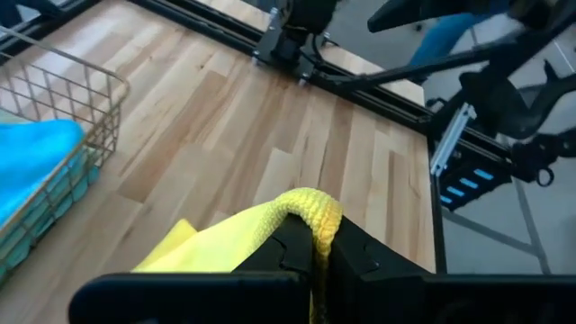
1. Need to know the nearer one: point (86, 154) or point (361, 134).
Point (86, 154)
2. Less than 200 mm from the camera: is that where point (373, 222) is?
No
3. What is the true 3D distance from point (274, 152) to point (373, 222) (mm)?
200 mm
